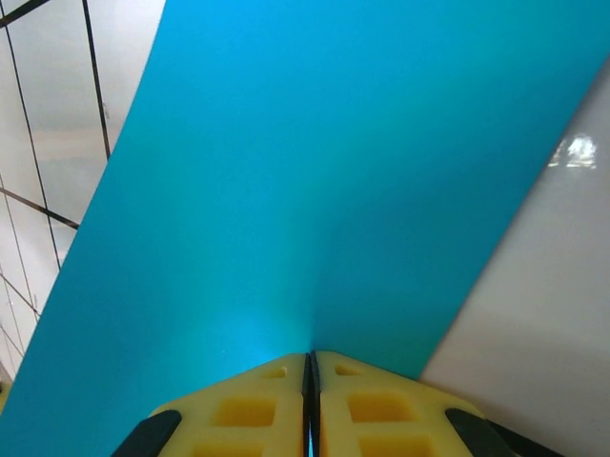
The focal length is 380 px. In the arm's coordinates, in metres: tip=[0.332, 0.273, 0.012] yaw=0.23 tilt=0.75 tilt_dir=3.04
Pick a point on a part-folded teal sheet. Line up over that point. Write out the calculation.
Part-folded teal sheet: pixel (325, 166)
Going straight down, the gripper lands at: (317, 367)
Offset right in the image ≈ 0.005 m
Offset up in the image ≈ 0.050 m
Image right, in the arm's axes = (cos(yaw), sin(yaw)) = (cos(0.23), sin(0.23)) = (0.974, 0.228)
Image up, in the arm's axes = (-sin(yaw), cos(yaw)) = (-0.228, 0.974)
Move = offset right × image right + offset up × image up = 0.005 × (0.974, 0.228) + 0.050 × (-0.228, 0.974) = (-0.007, 0.050) m
Goal = tip + move = (0.332, 0.273) + (-0.007, 0.050) = (0.325, 0.323) m
Distance to move = √((-0.007)² + 0.050²) = 0.050 m
Lined up before moving (within 0.02 m)? 0.050 ≥ 0.02, so no
